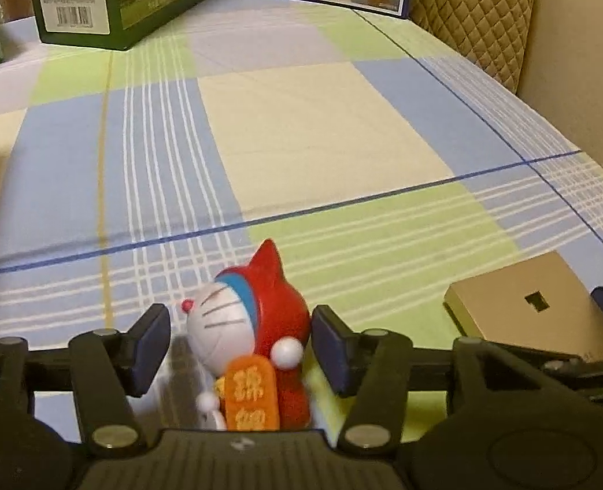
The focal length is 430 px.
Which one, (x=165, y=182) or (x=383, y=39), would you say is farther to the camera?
(x=383, y=39)

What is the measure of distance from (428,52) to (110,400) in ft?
1.51

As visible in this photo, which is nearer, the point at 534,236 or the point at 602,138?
the point at 534,236

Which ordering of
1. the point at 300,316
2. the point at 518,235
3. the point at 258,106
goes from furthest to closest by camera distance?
the point at 258,106 > the point at 518,235 > the point at 300,316

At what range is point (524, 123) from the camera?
0.34 metres

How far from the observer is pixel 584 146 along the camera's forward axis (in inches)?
29.30

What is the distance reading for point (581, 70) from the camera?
69.0cm

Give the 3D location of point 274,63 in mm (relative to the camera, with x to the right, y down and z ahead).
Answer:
(-22, -163, 366)

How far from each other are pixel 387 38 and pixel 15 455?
49.1 centimetres

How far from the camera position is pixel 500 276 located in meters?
0.20

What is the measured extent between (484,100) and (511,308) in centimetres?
24.7

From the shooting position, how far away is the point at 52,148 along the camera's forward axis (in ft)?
0.85

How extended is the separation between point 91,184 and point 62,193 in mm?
19

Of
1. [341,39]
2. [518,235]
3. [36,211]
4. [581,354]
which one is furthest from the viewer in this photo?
[341,39]

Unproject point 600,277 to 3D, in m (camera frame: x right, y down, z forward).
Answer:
(0.191, 0.025, 0.225)

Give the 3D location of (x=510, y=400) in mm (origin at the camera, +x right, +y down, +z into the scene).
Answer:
(39, 29, 70)

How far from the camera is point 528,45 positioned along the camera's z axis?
0.79 m

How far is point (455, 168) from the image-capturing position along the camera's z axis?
28.3cm

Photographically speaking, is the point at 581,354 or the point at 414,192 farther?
the point at 414,192

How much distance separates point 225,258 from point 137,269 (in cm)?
4.5

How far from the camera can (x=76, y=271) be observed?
19.5 cm

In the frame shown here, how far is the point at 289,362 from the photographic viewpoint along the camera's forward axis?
0.14 meters

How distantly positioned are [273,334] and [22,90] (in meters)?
0.34
